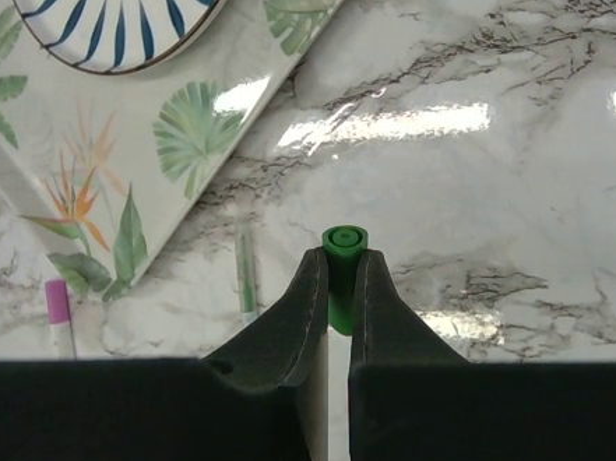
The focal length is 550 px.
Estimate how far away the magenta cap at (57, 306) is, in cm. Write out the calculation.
True size ≈ 3.1 cm
Opposite edges: (54, 279), (59, 322)
Apparent size = √((59 - 54)² + (322 - 279)²) = 43 px
Distance = focal length × true size / apparent size = 550 × 3.1 / 43 = 39.7 cm
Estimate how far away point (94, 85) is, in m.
0.363
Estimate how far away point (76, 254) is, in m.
0.380
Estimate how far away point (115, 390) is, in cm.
3.3
